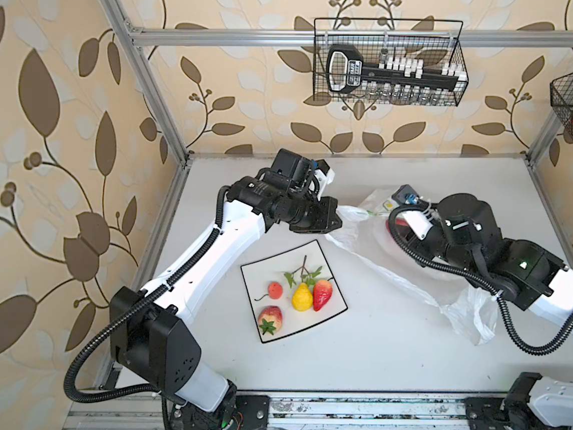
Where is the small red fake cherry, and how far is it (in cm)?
(275, 290), 90.0 cm
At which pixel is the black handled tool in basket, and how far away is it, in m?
(346, 69), 0.857 m
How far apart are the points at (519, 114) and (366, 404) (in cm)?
92.1
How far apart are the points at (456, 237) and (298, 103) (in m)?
0.741
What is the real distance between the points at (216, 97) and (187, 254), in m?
0.736
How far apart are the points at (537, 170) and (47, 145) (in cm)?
135.0
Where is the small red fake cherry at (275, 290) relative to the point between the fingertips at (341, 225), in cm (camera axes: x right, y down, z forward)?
-15.8, 16.7, 11.3
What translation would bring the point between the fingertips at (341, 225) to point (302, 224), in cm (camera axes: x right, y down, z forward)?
-7.5, -1.2, -10.7
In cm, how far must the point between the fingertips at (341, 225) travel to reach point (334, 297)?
22.2
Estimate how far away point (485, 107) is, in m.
1.119
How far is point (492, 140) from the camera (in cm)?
121.6
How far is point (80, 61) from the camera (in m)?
0.790
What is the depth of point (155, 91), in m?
1.064
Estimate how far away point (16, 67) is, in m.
0.644
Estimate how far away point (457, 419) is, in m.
0.761
